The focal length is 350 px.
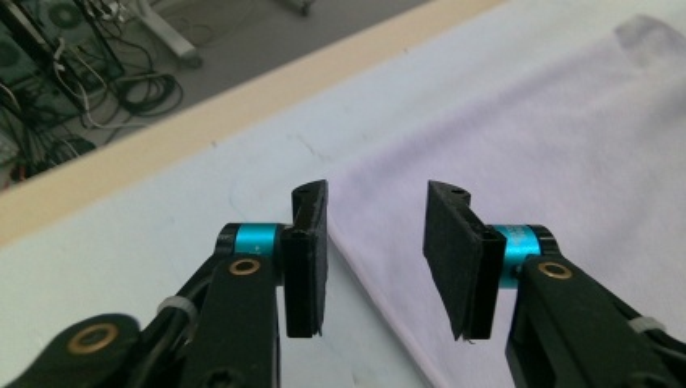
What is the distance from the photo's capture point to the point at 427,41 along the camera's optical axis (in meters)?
0.348

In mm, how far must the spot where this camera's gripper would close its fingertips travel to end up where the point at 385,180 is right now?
141

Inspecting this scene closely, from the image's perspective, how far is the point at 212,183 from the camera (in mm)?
254

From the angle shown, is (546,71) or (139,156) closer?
(139,156)

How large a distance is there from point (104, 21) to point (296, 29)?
34.55 inches

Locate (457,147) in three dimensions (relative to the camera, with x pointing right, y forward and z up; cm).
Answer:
(8.6, 26.7, 3.5)

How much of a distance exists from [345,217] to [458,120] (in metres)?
0.128

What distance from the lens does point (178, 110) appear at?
4.095ft

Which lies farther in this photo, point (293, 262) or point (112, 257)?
point (112, 257)

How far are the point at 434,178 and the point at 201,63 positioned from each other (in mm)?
1406

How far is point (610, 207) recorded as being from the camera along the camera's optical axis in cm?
23.2

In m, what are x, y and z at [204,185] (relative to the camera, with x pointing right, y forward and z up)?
(-0.100, 0.254, 0.007)

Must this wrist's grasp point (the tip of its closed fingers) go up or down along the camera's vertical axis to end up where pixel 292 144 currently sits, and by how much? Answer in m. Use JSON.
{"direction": "up", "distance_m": 0.046}

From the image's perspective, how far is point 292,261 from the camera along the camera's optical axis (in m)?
0.075

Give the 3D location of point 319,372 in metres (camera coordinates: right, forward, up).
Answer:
(-0.012, 0.183, -0.093)

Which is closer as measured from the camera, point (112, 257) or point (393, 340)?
point (393, 340)

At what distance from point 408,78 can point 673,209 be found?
21.4cm

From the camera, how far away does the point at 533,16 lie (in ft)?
1.216

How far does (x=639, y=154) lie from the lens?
257mm

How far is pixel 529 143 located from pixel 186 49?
1413 mm

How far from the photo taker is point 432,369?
182 mm

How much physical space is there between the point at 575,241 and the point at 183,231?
25.2 centimetres

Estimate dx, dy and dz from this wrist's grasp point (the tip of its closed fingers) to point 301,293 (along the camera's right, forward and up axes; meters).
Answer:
(-0.019, -0.038, -0.014)

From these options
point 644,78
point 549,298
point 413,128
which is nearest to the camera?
point 549,298

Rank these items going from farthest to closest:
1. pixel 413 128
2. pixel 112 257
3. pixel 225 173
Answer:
pixel 413 128
pixel 225 173
pixel 112 257

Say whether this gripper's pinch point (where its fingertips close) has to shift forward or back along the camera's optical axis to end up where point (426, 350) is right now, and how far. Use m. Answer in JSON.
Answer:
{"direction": "forward", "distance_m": 0.074}

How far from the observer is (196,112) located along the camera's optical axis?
12.20 inches
